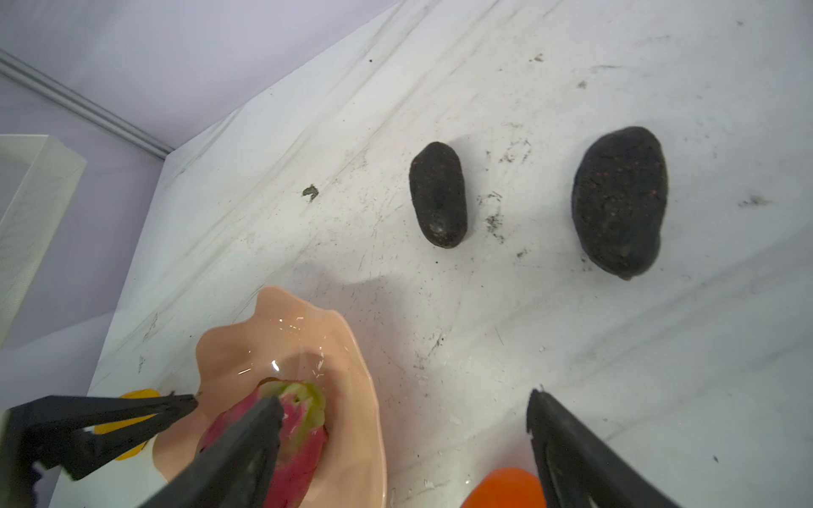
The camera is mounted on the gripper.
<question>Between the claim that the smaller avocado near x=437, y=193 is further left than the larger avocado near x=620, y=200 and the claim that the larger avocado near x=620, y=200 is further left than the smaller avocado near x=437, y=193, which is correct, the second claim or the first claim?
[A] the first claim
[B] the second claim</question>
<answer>A</answer>
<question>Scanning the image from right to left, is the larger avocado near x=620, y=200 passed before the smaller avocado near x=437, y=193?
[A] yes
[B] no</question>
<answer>A</answer>
